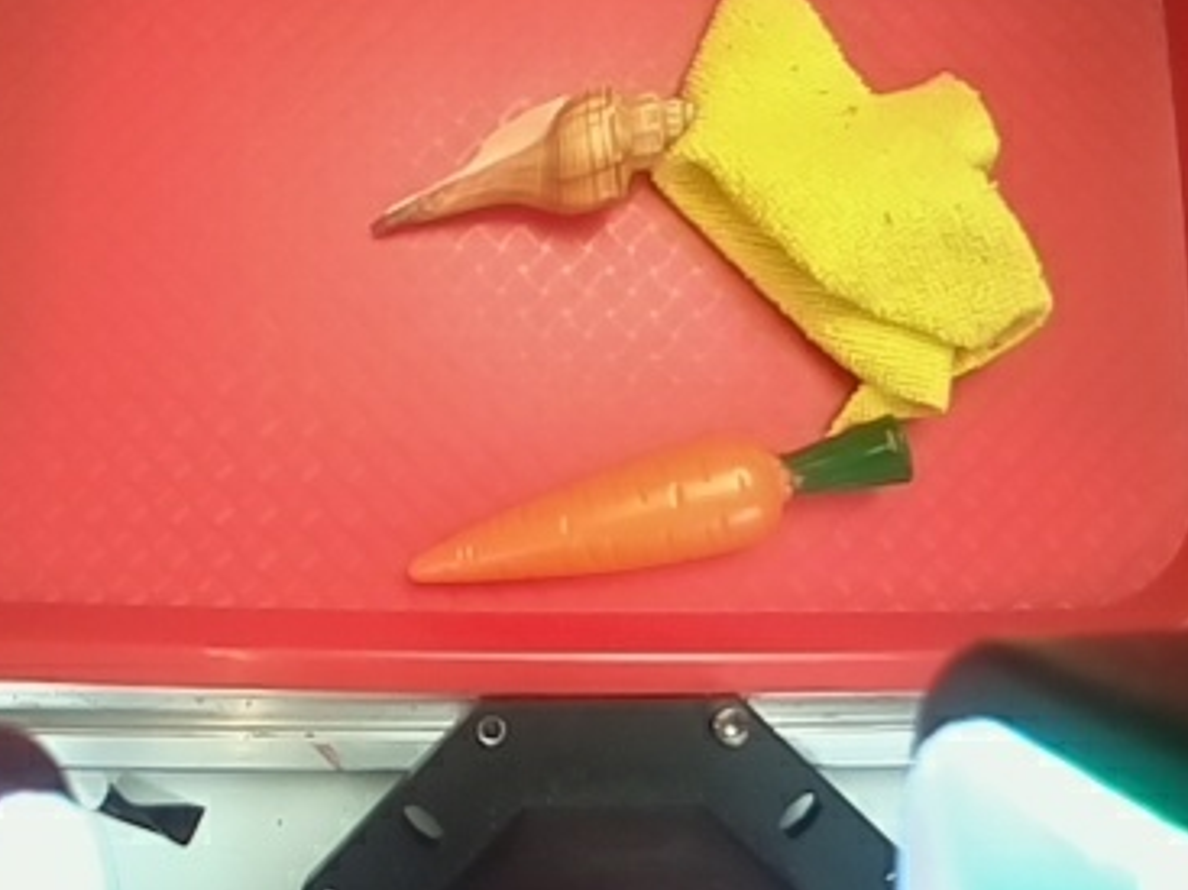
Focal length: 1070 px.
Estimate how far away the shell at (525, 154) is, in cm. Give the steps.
True size ≈ 2.6 cm
Opposite edges: (520, 113), (534, 212)
Apparent size = √((534 − 520)² + (212 − 113)²) = 100 px
Depth = focal length × true size ÷ apparent size = 1070 × 2.6 ÷ 100 = 27.8 cm
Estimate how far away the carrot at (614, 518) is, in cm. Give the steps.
True size ≈ 12.6 cm
Opposite edges: (416, 556), (912, 463)
Apparent size = √((912 − 416)² + (556 − 463)²) = 505 px
Depth = focal length × true size ÷ apparent size = 1070 × 12.6 ÷ 505 = 26.7 cm
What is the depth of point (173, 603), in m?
0.280
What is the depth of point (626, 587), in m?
0.277
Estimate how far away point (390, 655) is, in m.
0.262
